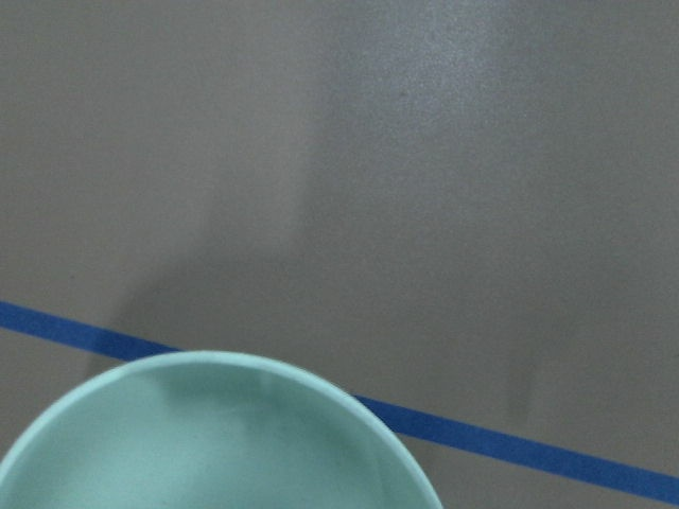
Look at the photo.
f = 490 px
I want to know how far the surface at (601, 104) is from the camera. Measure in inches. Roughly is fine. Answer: It's roughly 7 in from the lens.
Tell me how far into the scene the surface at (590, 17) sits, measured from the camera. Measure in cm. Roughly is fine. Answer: Somewhere near 19 cm.
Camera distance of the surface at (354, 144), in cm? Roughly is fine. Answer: It's about 19 cm away.
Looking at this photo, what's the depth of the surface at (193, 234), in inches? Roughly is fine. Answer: I'd say 7 in.
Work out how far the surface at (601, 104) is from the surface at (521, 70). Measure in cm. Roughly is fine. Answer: That's roughly 3 cm.
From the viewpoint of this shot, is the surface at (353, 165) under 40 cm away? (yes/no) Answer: Yes.
